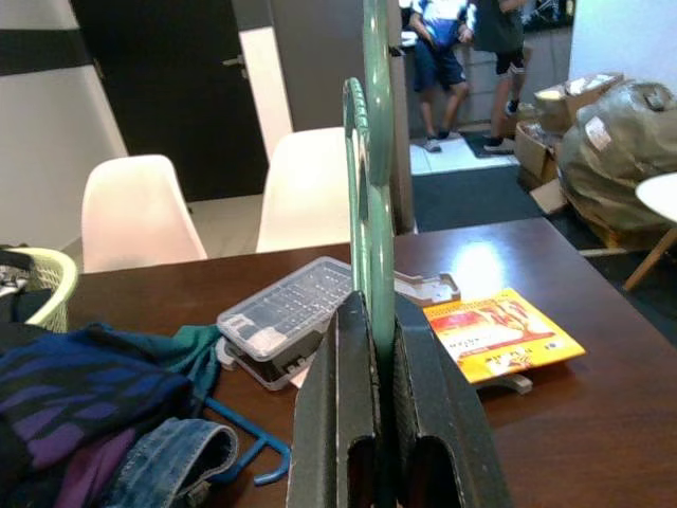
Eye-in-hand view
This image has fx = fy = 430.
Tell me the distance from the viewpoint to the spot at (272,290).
47.9 cm
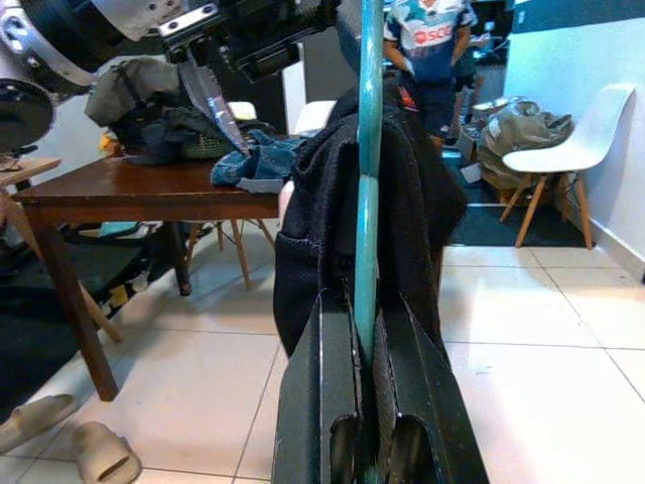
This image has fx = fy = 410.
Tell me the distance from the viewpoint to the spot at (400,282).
10.5 cm
